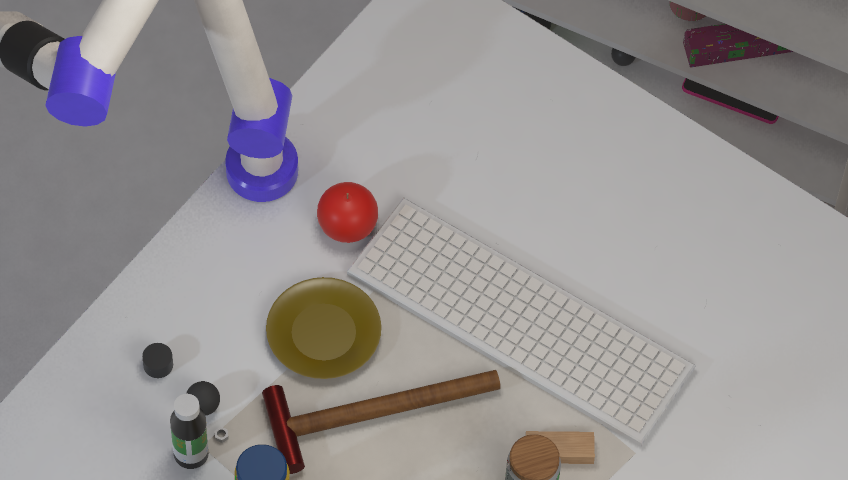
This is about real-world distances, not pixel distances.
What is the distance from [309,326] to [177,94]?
1346 millimetres

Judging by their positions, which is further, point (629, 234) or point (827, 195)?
point (827, 195)

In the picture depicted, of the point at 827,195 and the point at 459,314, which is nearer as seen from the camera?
the point at 459,314

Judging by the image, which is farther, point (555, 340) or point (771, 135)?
point (771, 135)

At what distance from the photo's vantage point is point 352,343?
3913mm

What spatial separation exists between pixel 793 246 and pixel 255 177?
69.0 cm

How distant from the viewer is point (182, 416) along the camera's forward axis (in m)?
3.719

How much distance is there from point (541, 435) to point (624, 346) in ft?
0.716

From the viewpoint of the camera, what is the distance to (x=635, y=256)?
13.089ft

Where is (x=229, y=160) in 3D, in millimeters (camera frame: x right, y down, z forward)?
(-248, -101, 4006)

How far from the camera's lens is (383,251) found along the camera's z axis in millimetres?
3967

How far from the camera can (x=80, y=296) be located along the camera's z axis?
16.415ft

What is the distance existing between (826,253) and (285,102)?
71.5 cm

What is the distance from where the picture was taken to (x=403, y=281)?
12.941ft

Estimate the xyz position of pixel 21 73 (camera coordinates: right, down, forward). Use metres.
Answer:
(-0.463, -0.192, 3.618)

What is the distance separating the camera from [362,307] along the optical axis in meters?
3.930

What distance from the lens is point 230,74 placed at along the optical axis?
12.456 ft
